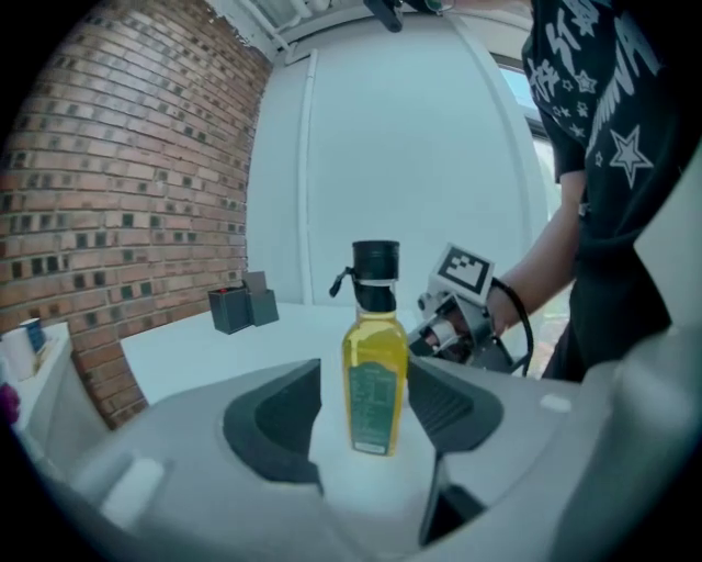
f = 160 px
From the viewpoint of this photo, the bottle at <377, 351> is 0.08 m away.
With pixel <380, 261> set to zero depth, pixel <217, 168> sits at 0.46 m.
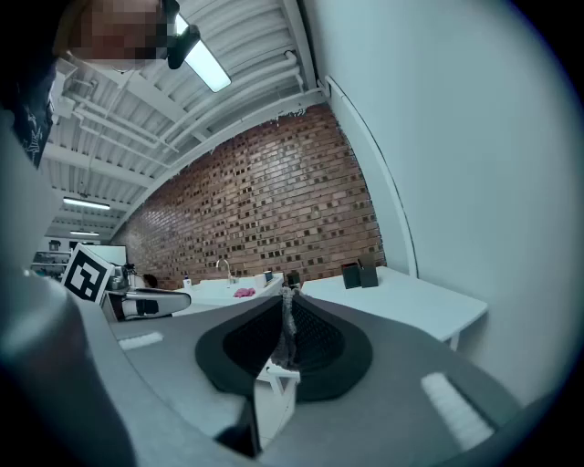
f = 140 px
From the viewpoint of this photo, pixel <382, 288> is 0.52 m away.
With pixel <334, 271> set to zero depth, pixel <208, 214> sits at 0.37 m.
